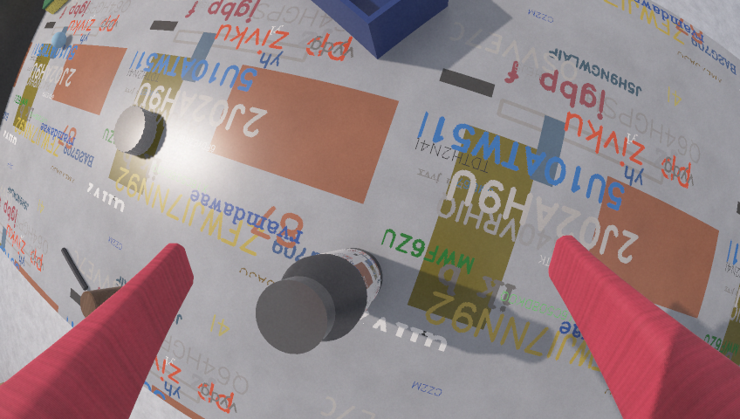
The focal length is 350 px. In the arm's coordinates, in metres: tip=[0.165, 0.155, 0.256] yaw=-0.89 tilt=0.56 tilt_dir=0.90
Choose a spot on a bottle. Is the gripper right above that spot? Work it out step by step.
Bottle: at (313, 305)
Where the gripper would land: (401, 244)
Offset right in the picture: about -0.027 m
Offset up in the picture: about -0.019 m
Picture right, in the arm's axes = (cos(yaw), sin(yaw)) = (cos(-0.89), sin(-0.89)) = (0.629, -0.777)
Picture up, in the arm's axes = (-sin(yaw), cos(yaw)) = (0.777, 0.629)
Move = offset right * picture right + offset up * picture up = -0.027 * (0.629, -0.777) + (-0.019) * (0.777, 0.629) = (-0.032, 0.009) m
New position = tip + move = (0.165, 0.155) + (-0.032, 0.009) = (0.133, 0.164) m
Length of the move = sqrt((-0.032)^2 + 0.009^2) = 0.033 m
Lined up (within 0.02 m)? 0.033 >= 0.02, so no
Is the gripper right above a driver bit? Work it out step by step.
Driver bit: at (74, 269)
Where the gripper would land: (401, 244)
Offset right in the picture: about -0.366 m
Offset up in the picture: about -0.032 m
Picture right, in the arm's axes = (cos(yaw), sin(yaw)) = (cos(-0.89), sin(-0.89)) = (0.629, -0.777)
Picture up, in the arm's axes = (-sin(yaw), cos(yaw)) = (0.777, 0.629)
Move = offset right * picture right + offset up * picture up = -0.366 * (0.629, -0.777) + (-0.032) * (0.777, 0.629) = (-0.255, 0.264) m
New position = tip + move = (0.165, 0.155) + (-0.255, 0.264) = (-0.090, 0.419) m
Length of the move = sqrt((-0.255)^2 + 0.264^2) = 0.367 m
Lined up (within 0.02 m)? 0.367 >= 0.02, so no
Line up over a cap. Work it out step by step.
Cap: at (134, 130)
Where the gripper would land: (401, 244)
Offset right in the picture: about -0.248 m
Offset up in the picture: about 0.109 m
Picture right, in the arm's axes = (cos(yaw), sin(yaw)) = (cos(-0.89), sin(-0.89)) = (0.629, -0.777)
Picture up, in the arm's axes = (-sin(yaw), cos(yaw)) = (0.777, 0.629)
Move = offset right * picture right + offset up * picture up = -0.248 * (0.629, -0.777) + 0.109 * (0.777, 0.629) = (-0.071, 0.261) m
New position = tip + move = (0.165, 0.155) + (-0.071, 0.261) = (0.094, 0.416) m
Length of the move = sqrt((-0.071)^2 + 0.261^2) = 0.270 m
Lined up already (within 0.02 m)? 0.270 >= 0.02, so no
